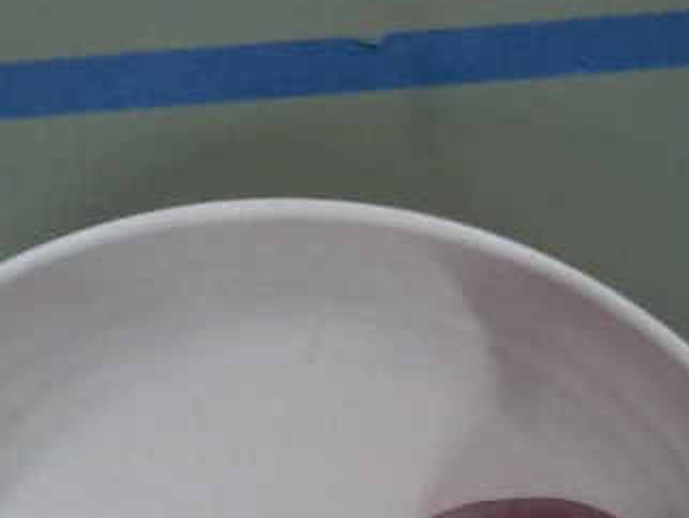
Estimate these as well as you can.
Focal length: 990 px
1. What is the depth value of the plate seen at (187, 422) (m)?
0.179 meters.
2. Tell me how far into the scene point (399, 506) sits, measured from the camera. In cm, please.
17.8 centimeters.
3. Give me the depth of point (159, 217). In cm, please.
15.6 centimeters.
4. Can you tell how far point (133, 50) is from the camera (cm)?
18.1 centimeters.
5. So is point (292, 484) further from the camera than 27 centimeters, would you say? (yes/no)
No.
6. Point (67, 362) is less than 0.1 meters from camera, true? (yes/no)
No.
